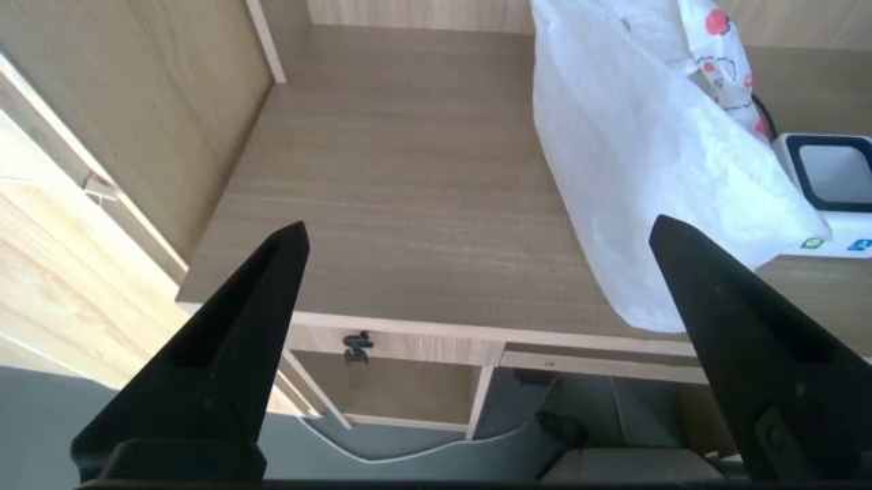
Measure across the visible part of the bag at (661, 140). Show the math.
Physical size ≈ 20.2 cm
Endpoints: (559, 188), (749, 100)
Size in pixels = √((749 - 559)² + (188 - 100)²) = 209 px
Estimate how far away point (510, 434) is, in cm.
102.6
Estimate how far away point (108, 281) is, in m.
0.498
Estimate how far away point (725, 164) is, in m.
0.283
